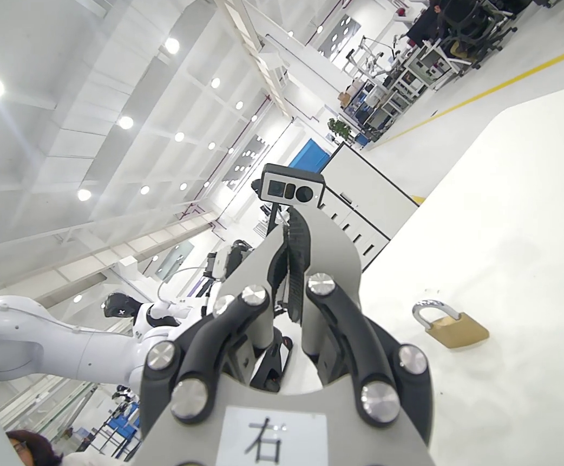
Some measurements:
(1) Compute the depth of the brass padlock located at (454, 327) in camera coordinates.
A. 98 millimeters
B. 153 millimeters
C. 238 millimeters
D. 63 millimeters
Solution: C
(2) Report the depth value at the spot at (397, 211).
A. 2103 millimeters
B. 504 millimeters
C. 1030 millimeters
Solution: A
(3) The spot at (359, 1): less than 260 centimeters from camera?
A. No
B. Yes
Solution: A
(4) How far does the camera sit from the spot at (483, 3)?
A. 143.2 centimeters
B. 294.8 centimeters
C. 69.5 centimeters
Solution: B
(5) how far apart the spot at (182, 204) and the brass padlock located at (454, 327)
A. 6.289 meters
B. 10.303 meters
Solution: A
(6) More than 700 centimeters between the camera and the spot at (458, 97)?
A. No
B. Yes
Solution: A
